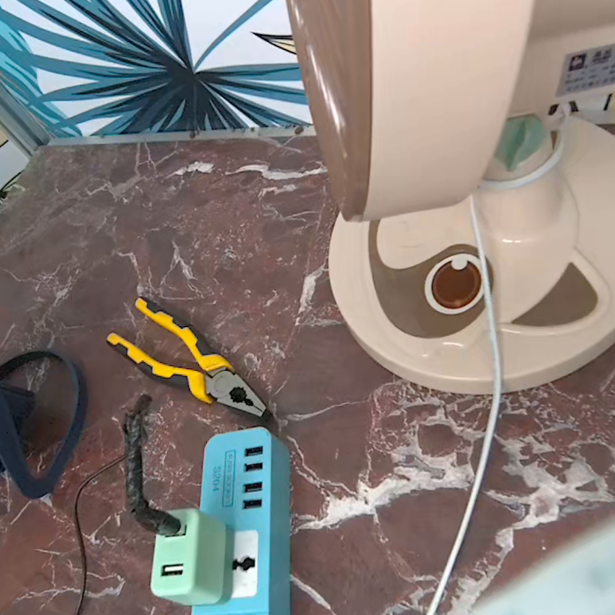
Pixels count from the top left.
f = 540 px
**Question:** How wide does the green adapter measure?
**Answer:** Around 4.0 cm across.

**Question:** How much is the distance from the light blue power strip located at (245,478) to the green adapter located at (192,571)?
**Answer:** I'd say 7.3 cm.

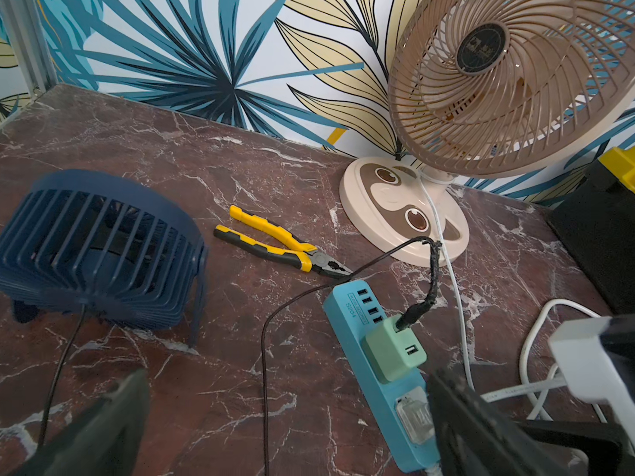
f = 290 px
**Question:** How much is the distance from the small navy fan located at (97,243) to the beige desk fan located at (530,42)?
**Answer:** I'd say 40.0 cm.

